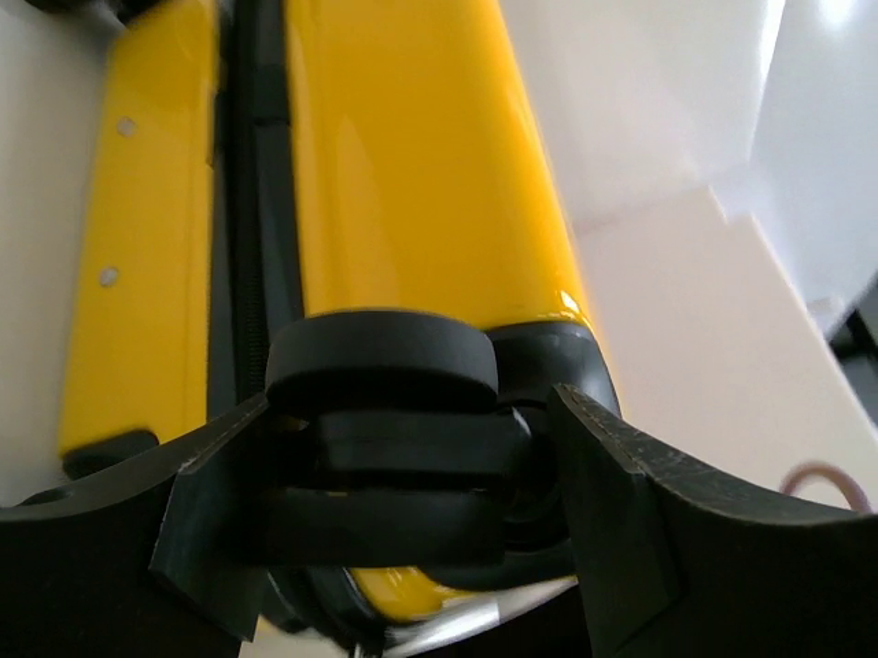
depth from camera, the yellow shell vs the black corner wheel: farther
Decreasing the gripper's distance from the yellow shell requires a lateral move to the left.
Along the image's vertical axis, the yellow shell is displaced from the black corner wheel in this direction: up.
